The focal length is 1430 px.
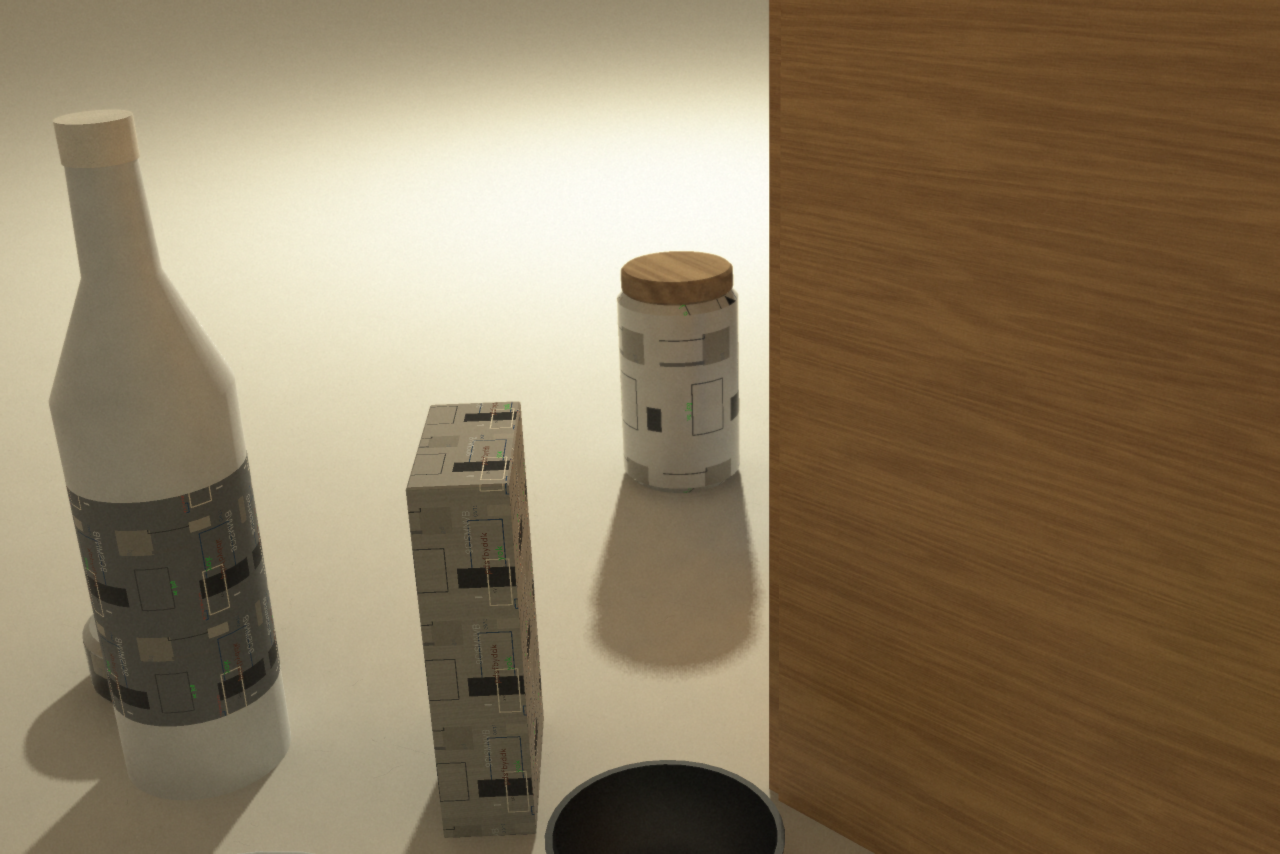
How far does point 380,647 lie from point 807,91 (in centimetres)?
40.2

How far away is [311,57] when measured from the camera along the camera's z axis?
8.904 ft

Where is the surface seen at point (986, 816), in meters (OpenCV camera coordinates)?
(0.133, 0.149, 0.548)

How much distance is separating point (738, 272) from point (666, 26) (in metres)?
1.712

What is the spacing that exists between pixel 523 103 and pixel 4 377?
3.871ft

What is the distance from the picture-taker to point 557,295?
1313 mm

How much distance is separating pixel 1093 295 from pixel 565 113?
1737mm

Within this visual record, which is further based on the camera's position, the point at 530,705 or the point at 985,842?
the point at 530,705

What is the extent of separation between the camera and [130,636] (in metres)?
0.617

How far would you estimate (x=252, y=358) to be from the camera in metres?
1.187

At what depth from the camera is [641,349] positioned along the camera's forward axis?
0.887 metres

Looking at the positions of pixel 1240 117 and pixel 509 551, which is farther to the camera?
pixel 509 551

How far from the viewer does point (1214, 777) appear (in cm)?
47.1

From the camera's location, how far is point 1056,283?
1.498 feet

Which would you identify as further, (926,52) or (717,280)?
(717,280)

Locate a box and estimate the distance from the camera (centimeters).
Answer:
(478, 616), 57.5 centimeters

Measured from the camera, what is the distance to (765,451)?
0.979 meters

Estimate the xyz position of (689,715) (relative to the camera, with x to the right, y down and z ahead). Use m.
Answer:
(0.024, 0.140, 0.696)
